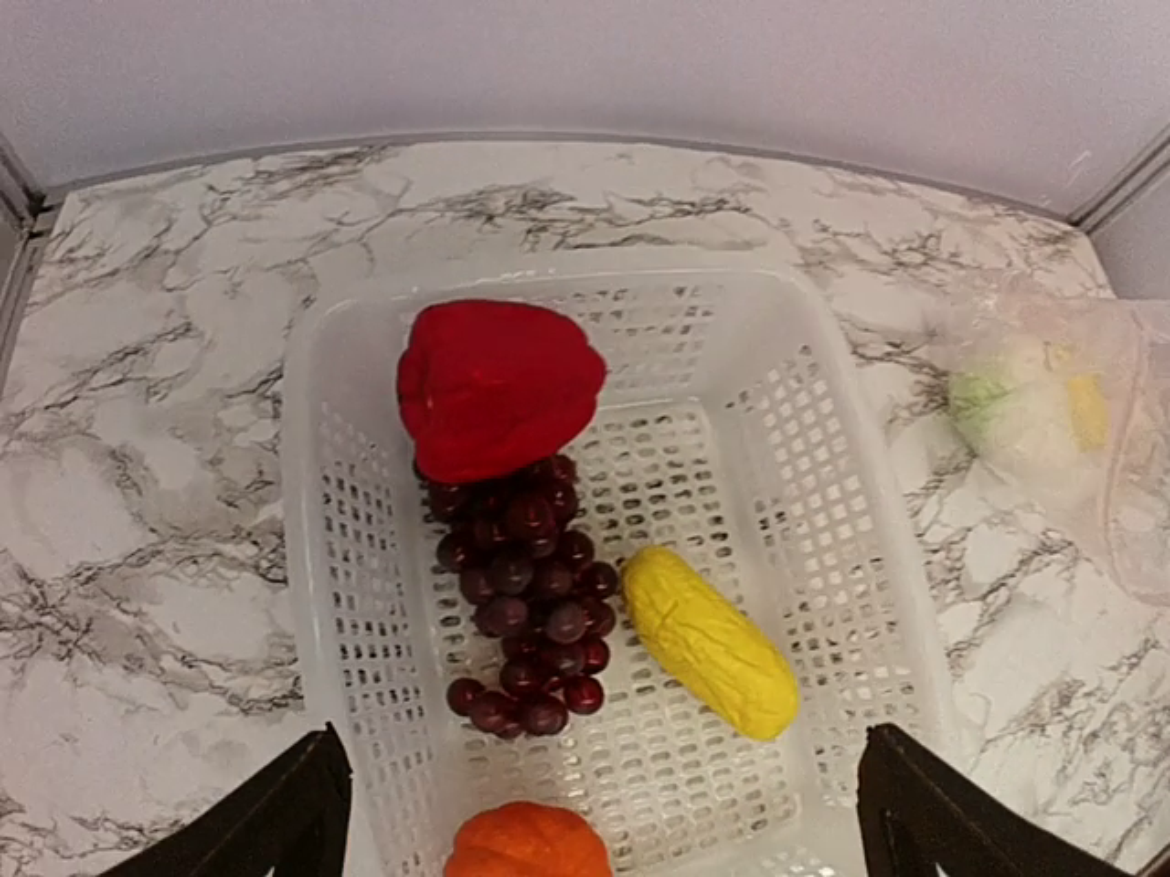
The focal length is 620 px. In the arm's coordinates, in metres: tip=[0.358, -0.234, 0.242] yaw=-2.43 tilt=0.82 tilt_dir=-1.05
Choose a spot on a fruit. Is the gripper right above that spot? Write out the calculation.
Fruit: pixel (465, 689)
Spot straight below the gripper: (522, 714)
Error right in the image ≈ -0.027 m
Error up in the image ≈ 0.010 m
Image right, in the arm's axes = (cos(yaw), sin(yaw)) = (cos(-2.43), sin(-2.43)) = (-0.757, -0.653)
Image up, in the arm's axes = (-sin(yaw), cos(yaw)) = (0.653, -0.757)
Move = error right * image right + error up * image up = -0.027 * (-0.757, -0.653) + 0.010 * (0.653, -0.757) = (0.027, 0.010) m
Goal = tip + move = (0.358, -0.234) + (0.027, 0.010) = (0.385, -0.224) m
Distance to move = sqrt(0.027^2 + 0.010^2) = 0.029 m
Lined up (within 0.02 m)? 0.029 >= 0.02, so no
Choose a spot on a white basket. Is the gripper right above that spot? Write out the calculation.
White basket: pixel (733, 452)
Spot straight below the gripper: (522, 714)
Error right in the image ≈ 0.123 m
Error up in the image ≈ 0.146 m
Image right, in the arm's axes = (cos(yaw), sin(yaw)) = (cos(-2.43), sin(-2.43)) = (-0.757, -0.653)
Image up, in the arm's axes = (-sin(yaw), cos(yaw)) = (0.653, -0.757)
Move = error right * image right + error up * image up = 0.123 * (-0.757, -0.653) + 0.146 * (0.653, -0.757) = (0.002, -0.191) m
Goal = tip + move = (0.358, -0.234) + (0.002, -0.191) = (0.360, -0.425) m
Distance to move = sqrt(0.002^2 + (-0.191)^2) = 0.191 m
Lined up (within 0.02 m)? 0.191 >= 0.02, so no
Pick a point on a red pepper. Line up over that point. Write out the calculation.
Red pepper: pixel (501, 379)
Spot straight below the gripper: (522, 714)
Error right in the image ≈ -0.017 m
Error up in the image ≈ 0.131 m
Image right, in the arm's axes = (cos(yaw), sin(yaw)) = (cos(-2.43), sin(-2.43)) = (-0.757, -0.653)
Image up, in the arm's axes = (-sin(yaw), cos(yaw)) = (0.653, -0.757)
Move = error right * image right + error up * image up = -0.017 * (-0.757, -0.653) + 0.131 * (0.653, -0.757) = (0.098, -0.088) m
Goal = tip + move = (0.358, -0.234) + (0.098, -0.088) = (0.456, -0.322) m
Distance to move = sqrt(0.098^2 + (-0.088)^2) = 0.132 m
Already lined up (within 0.02 m)? 0.132 >= 0.02, so no
